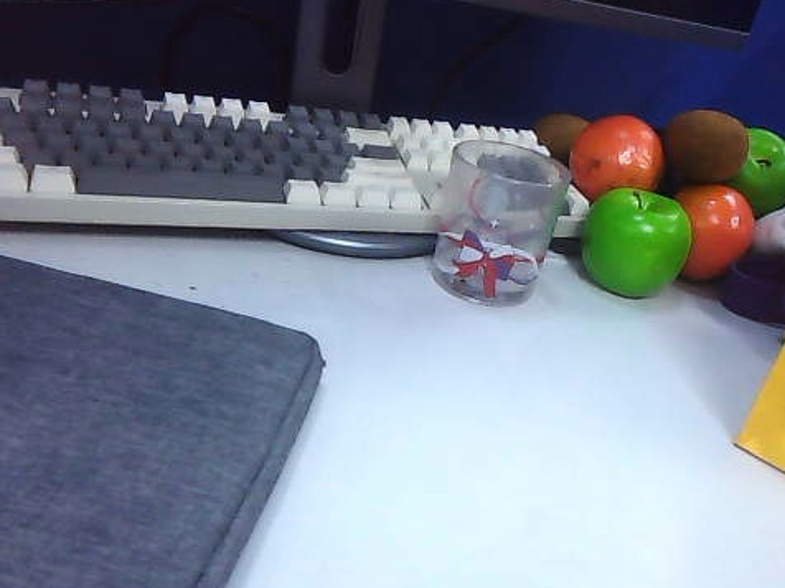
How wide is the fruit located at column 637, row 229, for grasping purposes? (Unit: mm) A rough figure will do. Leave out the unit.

78

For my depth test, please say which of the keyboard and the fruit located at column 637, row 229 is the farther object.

fruit

